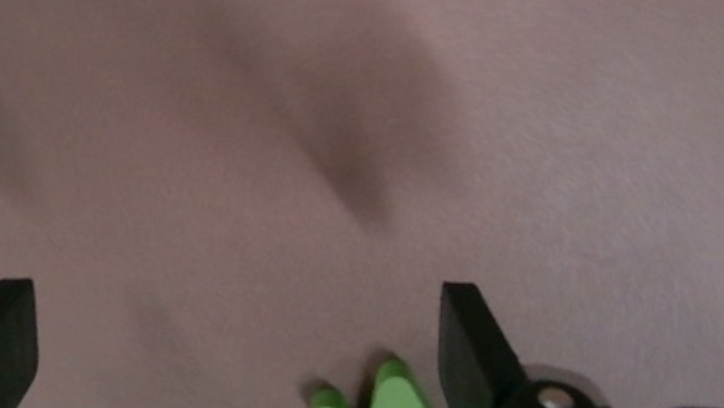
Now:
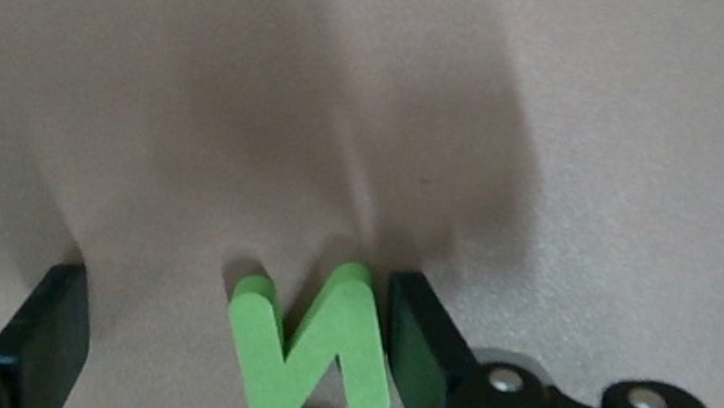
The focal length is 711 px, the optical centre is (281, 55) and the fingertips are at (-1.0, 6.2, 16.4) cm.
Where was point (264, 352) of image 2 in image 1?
out of view
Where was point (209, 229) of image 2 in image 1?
[273, 346]
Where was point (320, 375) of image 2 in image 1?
out of view
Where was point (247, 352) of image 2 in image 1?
out of view
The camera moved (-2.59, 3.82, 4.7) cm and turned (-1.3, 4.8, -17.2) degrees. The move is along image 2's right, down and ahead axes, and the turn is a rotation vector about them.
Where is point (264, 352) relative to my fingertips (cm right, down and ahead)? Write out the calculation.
Match in image 1: out of view, so can't triangulate
Estimated depth ≈ 14.5 cm
Right of the camera = (x - centre x) * depth / focal length = (264 - 281) * 14.5 / 711 = -0.3 cm
Down from the camera = (y - centre y) * depth / focal length = (352 - 55) * 14.5 / 711 = 6.1 cm
From the fingertips = (right, down, depth) - fingertips = (-0.3, 6.1, 14.5) - (-1.0, 6.2, 16.4) = (0.7, -0.1, -1.9) cm
Between the fingers? yes
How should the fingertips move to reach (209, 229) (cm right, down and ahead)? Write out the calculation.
Match in image 1: (273, 346)
Lens distortion: small
With the camera's turn undone = (273, 346) rotated by (1.3, -4.8, 17.2) degrees = (131, 306)
Disparity in x = 131 - 209 = -78 px
Pixels from centre = 131 - 281 = -150 px
Depth = (focal length * move right - pixels from centre * move ahead) / disparity = (711 * (-2.59) - (-150) * 4.7) / (-78) = (-1841.49 - (-705)) / (-78) = -1136.49 / (-78) = 14.6 cm
Right of the camera = (x - centre x) * depth / focal length = (209 - 281) * 14.6 / 711 = -1.5 cm
Down from the camera = (y - centre y) * depth / focal length = (229 - 55) * 14.6 / 711 = 3.6 cm
From the fingertips = (right, down, depth) - fingertips = (-1.5, 3.6, 14.6) - (-1.0, 6.2, 16.4) = (-0.5, -2.6, -1.8) cm
Between the fingers? no
